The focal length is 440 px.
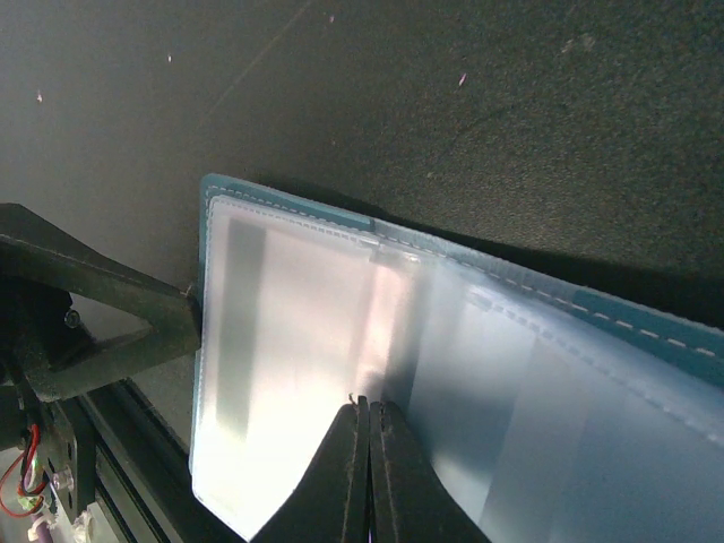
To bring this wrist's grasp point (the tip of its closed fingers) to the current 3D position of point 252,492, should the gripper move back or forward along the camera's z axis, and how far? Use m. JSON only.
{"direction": "forward", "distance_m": 0.029}

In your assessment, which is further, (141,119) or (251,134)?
(141,119)

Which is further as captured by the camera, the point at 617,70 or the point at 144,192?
the point at 144,192

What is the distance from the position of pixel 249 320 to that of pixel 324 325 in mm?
24

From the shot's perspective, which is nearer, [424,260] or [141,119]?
[424,260]

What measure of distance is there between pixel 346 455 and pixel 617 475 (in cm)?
4.2

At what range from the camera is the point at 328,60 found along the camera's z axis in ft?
0.327

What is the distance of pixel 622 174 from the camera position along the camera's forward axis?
0.064 metres

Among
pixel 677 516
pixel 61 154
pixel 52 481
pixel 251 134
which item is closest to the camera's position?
pixel 677 516

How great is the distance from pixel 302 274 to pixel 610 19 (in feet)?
0.237

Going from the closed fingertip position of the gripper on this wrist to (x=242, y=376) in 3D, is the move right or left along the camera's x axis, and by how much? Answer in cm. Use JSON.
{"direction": "left", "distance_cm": 3.4}

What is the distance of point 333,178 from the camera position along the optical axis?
0.103m

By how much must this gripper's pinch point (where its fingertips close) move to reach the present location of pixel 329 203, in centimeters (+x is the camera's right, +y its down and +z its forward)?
(-0.9, -5.0, 0.9)

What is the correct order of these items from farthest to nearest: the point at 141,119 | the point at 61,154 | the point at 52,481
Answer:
the point at 52,481 > the point at 61,154 > the point at 141,119

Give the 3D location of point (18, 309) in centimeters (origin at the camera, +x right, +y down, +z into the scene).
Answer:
(-10.3, 1.1, 13.3)

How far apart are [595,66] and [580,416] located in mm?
53

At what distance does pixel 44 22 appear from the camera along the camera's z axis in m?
0.230

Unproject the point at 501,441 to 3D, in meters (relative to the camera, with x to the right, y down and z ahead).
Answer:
(0.026, 0.030, 0.078)

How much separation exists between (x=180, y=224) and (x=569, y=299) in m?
0.130

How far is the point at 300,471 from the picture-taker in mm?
111

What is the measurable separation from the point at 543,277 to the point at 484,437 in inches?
1.24

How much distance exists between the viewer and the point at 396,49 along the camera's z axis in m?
0.088

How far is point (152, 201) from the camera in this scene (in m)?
0.168

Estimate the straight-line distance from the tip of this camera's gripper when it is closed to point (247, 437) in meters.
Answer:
0.044

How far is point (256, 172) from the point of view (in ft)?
0.401

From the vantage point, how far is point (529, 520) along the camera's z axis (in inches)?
3.04

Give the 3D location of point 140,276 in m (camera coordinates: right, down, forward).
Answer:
(-0.060, 0.001, 0.122)
